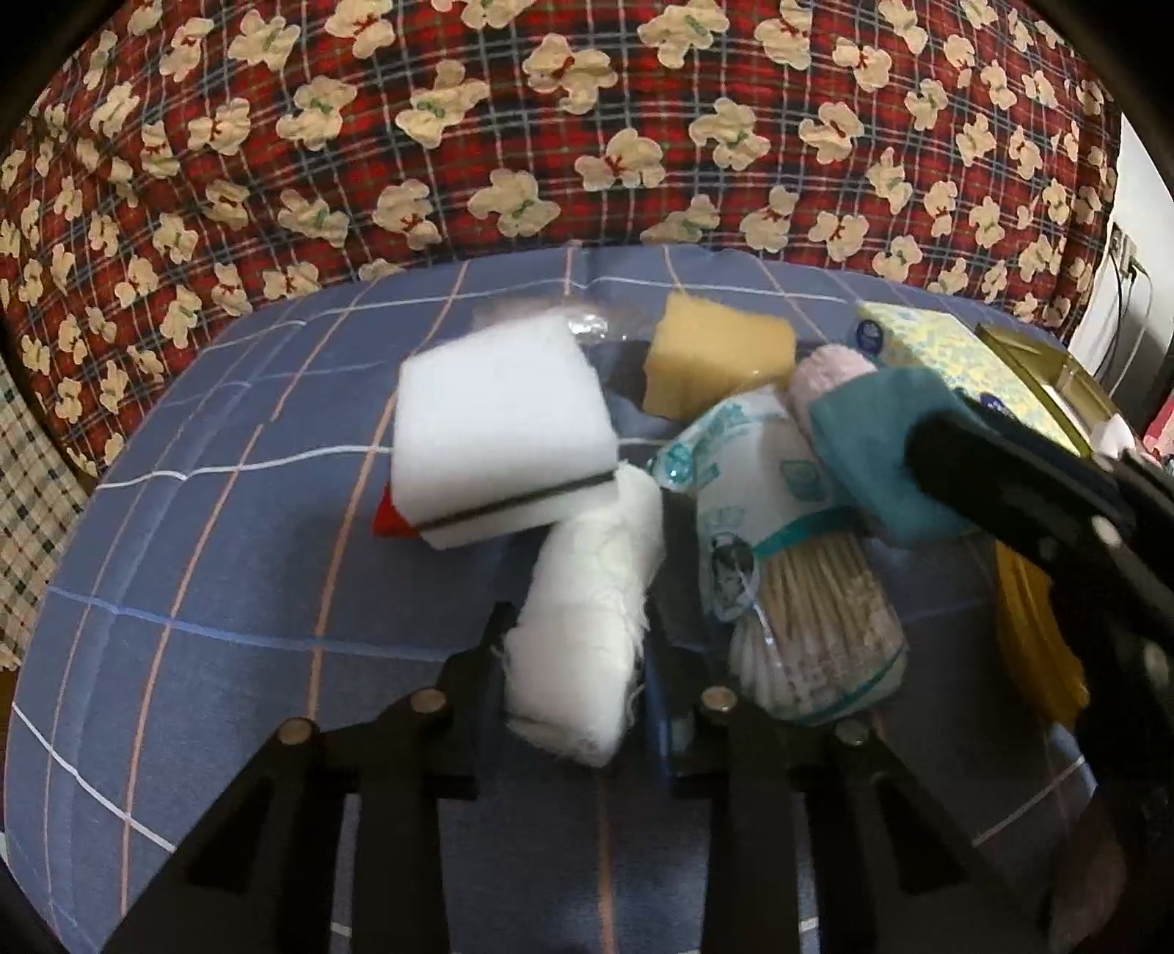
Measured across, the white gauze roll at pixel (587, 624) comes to 2.9 centimeters.
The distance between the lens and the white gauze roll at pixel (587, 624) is 9.5 centimeters.
